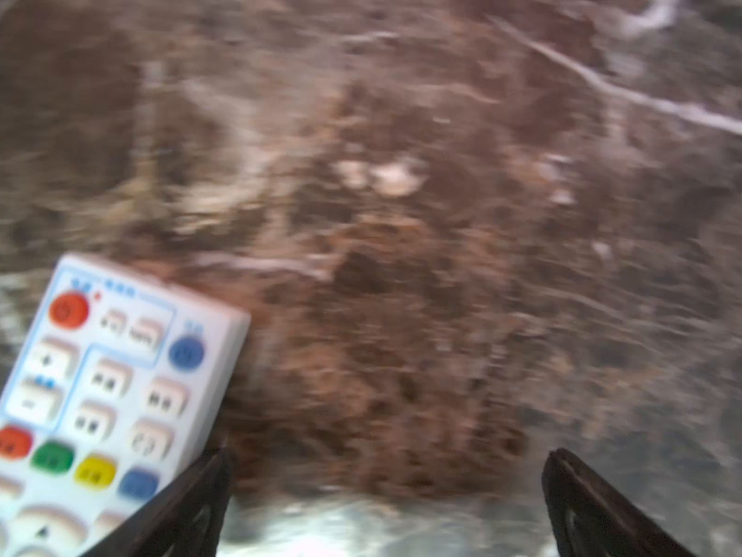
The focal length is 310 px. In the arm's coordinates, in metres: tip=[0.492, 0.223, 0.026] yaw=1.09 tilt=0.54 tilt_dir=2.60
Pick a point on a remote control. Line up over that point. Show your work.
Remote control: at (100, 426)
Where the gripper would land: (381, 457)
Gap right in the image ≈ -0.075 m
Gap up in the image ≈ 0.016 m
Image right, in the arm's axes = (cos(yaw), sin(yaw)) = (cos(1.09), sin(1.09)) = (0.462, 0.887)
Image up, in the arm's axes = (-sin(yaw), cos(yaw)) = (-0.887, 0.462)
Move = gap right * image right + gap up * image up = -0.075 * (0.462, 0.887) + 0.016 * (-0.887, 0.462) = (-0.049, -0.059) m
Goal = tip + move = (0.492, 0.223) + (-0.049, -0.059) = (0.443, 0.164) m
Distance to move = sqrt((-0.049)^2 + (-0.059)^2) = 0.077 m
Lined up already (within 0.02 m)? 0.077 >= 0.02, so no
